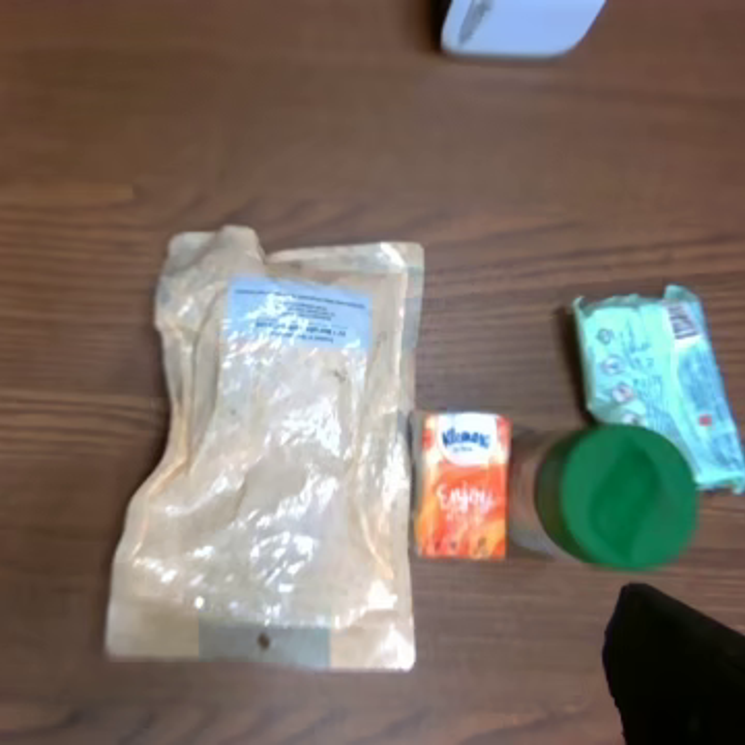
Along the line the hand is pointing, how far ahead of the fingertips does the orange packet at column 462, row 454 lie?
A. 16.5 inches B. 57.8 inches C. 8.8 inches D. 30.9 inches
C
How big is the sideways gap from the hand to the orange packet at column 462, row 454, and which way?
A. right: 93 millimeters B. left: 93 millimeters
A
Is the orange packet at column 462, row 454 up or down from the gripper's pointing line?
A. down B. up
A
